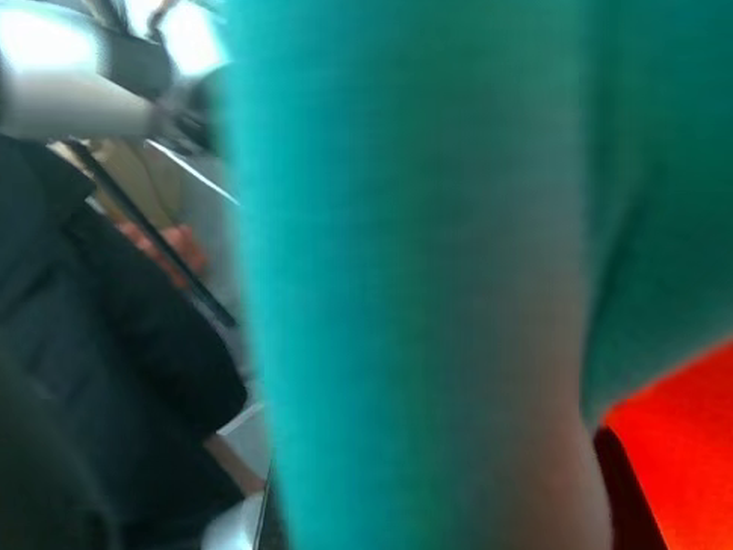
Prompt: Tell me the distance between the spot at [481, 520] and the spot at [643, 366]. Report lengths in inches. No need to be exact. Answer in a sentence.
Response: That's roughly 1 inch.

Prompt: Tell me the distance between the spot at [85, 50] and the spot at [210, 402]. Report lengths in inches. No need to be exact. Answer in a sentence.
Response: That's roughly 26 inches.

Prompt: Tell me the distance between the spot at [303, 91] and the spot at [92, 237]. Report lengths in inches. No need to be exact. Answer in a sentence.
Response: That's roughly 34 inches.

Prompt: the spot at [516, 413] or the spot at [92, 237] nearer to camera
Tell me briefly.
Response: Looks like the spot at [516, 413].

